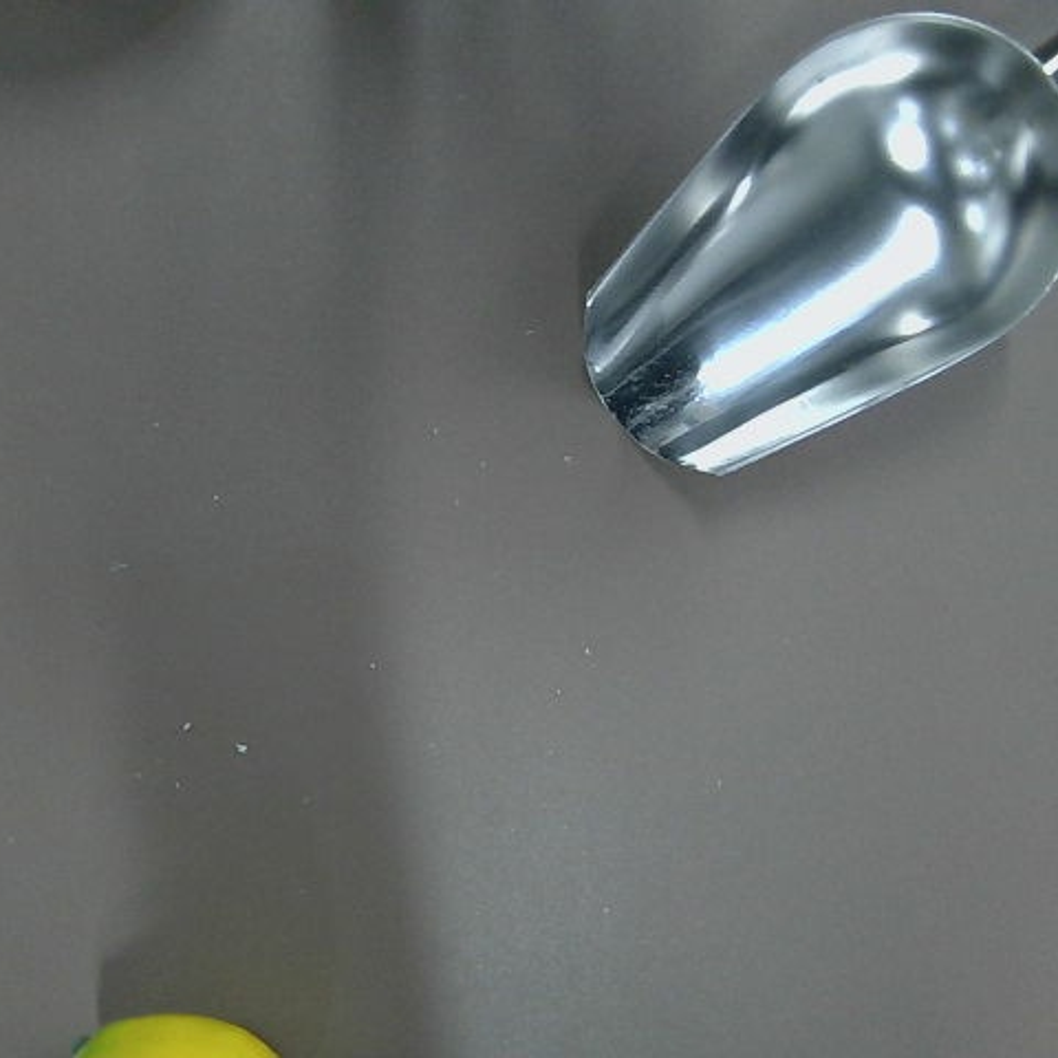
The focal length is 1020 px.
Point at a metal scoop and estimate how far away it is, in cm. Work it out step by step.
Location: (849, 245)
Opposite edges: (773, 84), (1019, 319)
Span in the image = sqrt((1019 - 773)**2 + (319 - 84)**2) = 340 px
Real span ~ 10.0 cm
Distance = focal length * real span / span in the image = 1020 * 10.0 / 340 = 30.0 cm
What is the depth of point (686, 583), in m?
0.337
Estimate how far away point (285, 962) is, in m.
0.347
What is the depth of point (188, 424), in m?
0.334
